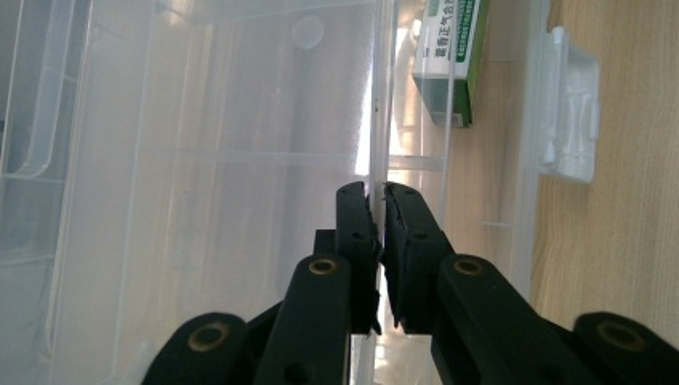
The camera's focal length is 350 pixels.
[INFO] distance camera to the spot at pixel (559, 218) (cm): 23.6
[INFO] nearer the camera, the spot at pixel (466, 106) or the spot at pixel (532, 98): spot at pixel (532, 98)
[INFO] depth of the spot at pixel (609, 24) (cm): 23.4
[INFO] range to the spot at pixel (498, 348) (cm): 5.1
